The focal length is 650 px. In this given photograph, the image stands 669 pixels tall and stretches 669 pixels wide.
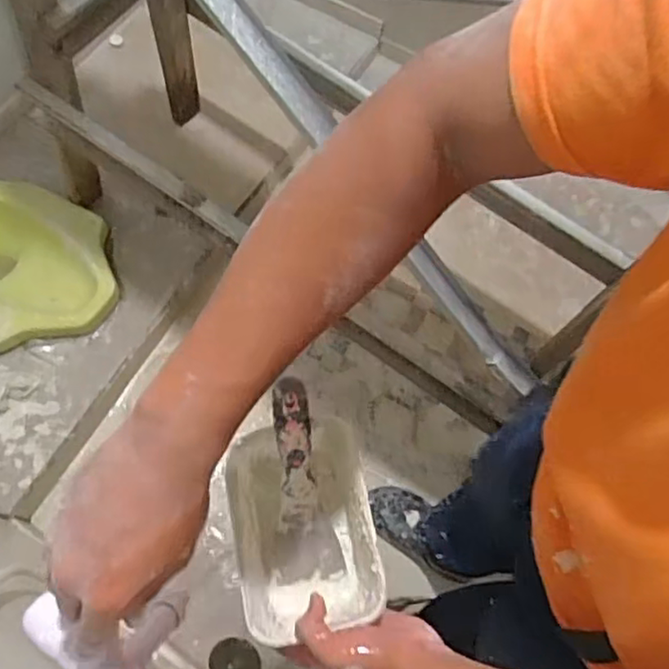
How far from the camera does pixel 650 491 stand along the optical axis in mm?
358

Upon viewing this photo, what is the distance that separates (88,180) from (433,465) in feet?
3.35

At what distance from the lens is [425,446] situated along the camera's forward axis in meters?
1.47

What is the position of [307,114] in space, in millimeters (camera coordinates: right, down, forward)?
(-31, -260, 765)

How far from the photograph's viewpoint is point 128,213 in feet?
4.92

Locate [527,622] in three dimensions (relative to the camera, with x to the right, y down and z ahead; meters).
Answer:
(0.287, 0.427, 0.957)

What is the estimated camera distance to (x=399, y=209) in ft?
1.20

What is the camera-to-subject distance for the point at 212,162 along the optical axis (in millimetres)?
1660

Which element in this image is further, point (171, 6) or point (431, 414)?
point (431, 414)

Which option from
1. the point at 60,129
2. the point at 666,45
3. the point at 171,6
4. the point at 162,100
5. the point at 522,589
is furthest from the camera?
the point at 162,100

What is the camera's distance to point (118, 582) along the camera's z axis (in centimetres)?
34.9

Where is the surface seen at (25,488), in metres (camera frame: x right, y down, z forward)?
(-0.606, 0.303, 1.268)

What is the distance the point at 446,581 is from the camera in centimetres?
131.1

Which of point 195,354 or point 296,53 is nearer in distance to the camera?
point 195,354

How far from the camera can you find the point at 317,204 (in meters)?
0.36

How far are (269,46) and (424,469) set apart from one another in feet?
3.22

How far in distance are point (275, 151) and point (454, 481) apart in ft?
3.11

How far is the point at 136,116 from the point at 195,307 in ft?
1.81

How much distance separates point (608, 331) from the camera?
38.4 cm

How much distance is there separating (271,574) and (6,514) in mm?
863

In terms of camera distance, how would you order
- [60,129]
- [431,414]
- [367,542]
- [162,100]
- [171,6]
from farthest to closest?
[162,100] → [431,414] → [171,6] → [60,129] → [367,542]

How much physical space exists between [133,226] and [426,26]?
1.01 metres

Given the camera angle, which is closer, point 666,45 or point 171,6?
point 666,45
